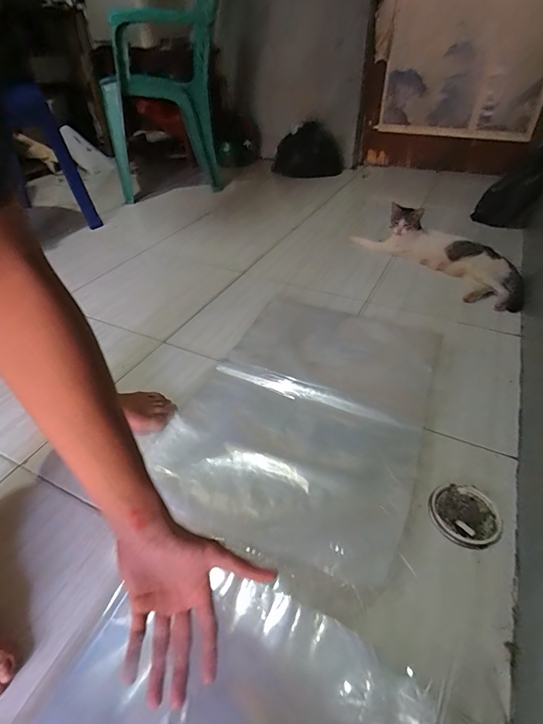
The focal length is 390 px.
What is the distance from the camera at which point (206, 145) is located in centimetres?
160.1

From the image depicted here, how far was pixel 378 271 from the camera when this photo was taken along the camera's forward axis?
1.279 meters

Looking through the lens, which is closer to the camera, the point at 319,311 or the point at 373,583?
the point at 373,583

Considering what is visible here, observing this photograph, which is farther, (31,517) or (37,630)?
(31,517)

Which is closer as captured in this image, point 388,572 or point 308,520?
point 388,572

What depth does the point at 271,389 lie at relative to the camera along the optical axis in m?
0.820

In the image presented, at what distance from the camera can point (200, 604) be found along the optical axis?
1.244ft

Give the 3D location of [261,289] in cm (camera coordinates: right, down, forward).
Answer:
(-3.3, -23.1, 123.4)

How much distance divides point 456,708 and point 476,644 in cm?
7.1

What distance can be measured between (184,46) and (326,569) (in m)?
2.139

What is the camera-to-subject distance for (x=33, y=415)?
31.0cm

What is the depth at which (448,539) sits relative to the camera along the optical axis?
1.874 feet

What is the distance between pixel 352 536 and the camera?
1.843 ft

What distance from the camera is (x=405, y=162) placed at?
203.5 cm

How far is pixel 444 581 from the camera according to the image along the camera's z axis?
0.515 meters

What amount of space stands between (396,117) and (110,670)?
234.0 centimetres

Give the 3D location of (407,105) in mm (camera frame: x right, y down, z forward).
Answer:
(647, -1216, 1829)

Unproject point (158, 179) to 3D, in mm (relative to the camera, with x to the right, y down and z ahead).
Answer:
(-623, -1008, 2127)

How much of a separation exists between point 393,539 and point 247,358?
48.4cm

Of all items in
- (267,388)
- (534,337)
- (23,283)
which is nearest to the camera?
(23,283)

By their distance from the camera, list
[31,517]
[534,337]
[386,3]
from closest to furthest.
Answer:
1. [31,517]
2. [534,337]
3. [386,3]

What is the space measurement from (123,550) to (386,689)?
32.1cm

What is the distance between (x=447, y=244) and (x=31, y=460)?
1213 millimetres
